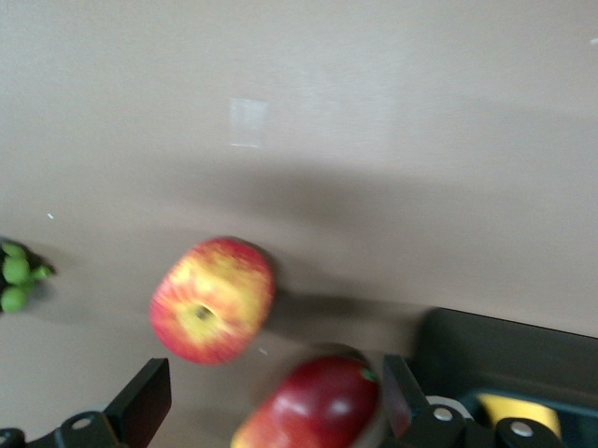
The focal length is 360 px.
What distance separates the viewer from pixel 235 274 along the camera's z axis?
0.208 meters

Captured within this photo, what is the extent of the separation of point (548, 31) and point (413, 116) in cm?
8.9

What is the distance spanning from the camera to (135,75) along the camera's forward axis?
23.3cm

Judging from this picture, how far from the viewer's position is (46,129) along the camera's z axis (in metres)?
0.246

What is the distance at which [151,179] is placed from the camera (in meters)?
0.249

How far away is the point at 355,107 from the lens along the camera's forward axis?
23.0cm

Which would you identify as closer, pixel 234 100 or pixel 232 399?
pixel 234 100

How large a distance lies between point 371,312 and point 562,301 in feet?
0.437

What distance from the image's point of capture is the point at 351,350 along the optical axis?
0.271 metres

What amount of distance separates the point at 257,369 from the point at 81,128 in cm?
21.5

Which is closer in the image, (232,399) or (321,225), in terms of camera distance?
(321,225)

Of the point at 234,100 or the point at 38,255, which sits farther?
the point at 38,255

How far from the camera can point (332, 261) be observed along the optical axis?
0.839ft

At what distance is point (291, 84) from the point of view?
229 mm

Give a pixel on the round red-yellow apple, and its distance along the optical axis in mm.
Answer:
[213, 299], 199 mm

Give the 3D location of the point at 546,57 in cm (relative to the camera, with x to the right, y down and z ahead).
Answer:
(14.6, -10.2, 21.5)

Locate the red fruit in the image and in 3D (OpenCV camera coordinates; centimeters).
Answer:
[318,406], at (1.0, 11.2, 22.7)

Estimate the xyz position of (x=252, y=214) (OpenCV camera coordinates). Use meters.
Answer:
(-0.034, -0.010, 0.251)

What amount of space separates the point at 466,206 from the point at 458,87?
76mm
